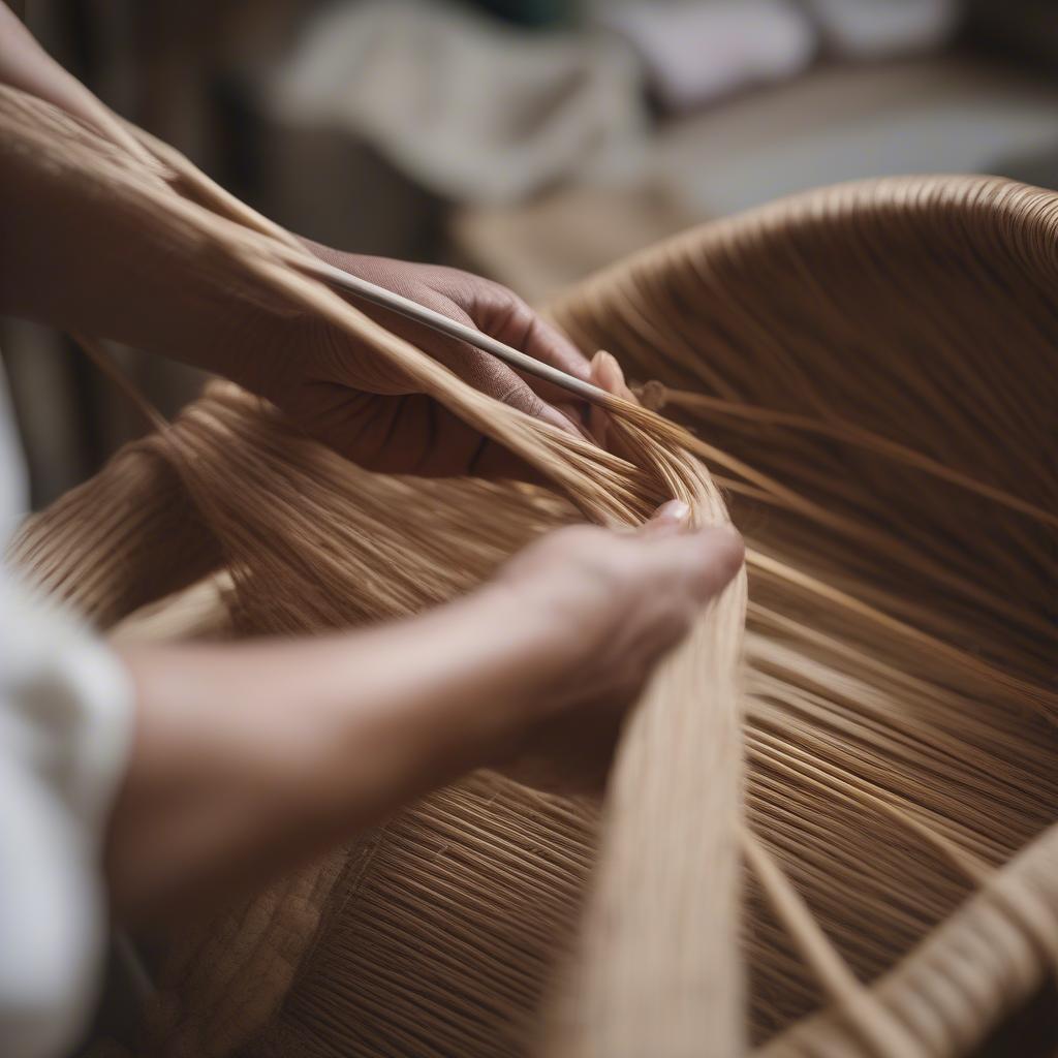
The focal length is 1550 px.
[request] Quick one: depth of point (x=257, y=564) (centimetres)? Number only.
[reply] 70.6
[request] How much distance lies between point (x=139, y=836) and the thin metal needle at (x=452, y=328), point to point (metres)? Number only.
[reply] 0.256
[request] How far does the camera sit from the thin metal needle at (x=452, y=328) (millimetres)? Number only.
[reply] 645
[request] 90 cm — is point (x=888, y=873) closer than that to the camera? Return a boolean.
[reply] True
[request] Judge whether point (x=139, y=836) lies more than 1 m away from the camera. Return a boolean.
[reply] False
